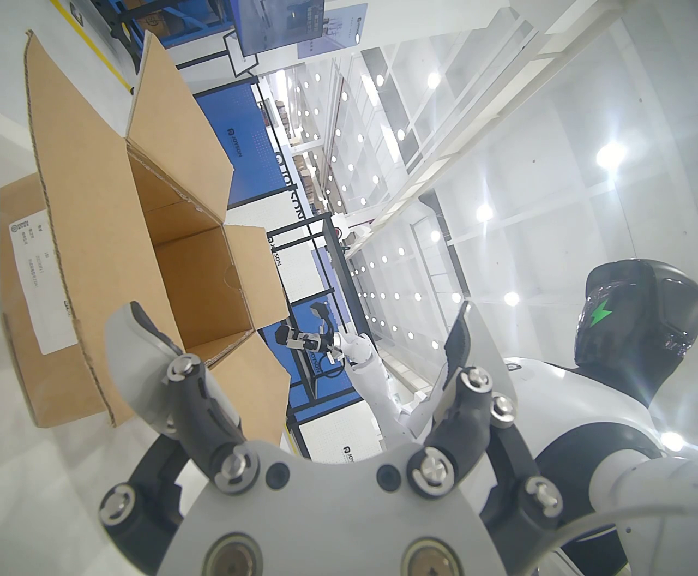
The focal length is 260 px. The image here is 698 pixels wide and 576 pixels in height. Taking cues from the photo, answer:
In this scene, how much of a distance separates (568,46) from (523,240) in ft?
9.37

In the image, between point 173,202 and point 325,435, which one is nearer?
point 173,202

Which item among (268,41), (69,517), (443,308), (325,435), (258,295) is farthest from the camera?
(443,308)

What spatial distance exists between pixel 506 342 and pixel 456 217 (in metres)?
2.75

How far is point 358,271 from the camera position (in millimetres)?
7851

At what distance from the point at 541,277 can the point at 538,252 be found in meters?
0.43

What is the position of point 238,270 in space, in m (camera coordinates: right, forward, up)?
(-0.195, 0.533, 0.044)

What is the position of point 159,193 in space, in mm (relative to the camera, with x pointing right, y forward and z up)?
(-233, 340, 132)

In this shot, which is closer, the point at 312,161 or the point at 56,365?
the point at 56,365

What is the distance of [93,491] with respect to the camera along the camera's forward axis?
249 mm

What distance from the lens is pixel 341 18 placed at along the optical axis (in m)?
2.66

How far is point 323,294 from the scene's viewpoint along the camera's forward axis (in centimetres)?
328.8

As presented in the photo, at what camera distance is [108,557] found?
0.753 ft

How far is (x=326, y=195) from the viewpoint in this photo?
7.33 m

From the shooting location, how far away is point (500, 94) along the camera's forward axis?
3.88 meters

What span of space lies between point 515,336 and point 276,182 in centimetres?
495.6

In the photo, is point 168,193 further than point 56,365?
Yes

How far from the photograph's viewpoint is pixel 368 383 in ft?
2.65

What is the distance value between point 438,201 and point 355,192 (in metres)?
2.43

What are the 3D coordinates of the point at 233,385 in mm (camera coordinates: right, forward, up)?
(-109, 280, -101)

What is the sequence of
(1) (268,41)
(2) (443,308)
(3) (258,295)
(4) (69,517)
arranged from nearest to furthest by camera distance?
(4) (69,517) → (3) (258,295) → (1) (268,41) → (2) (443,308)

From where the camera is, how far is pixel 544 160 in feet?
12.90

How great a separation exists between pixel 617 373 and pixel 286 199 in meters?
3.18
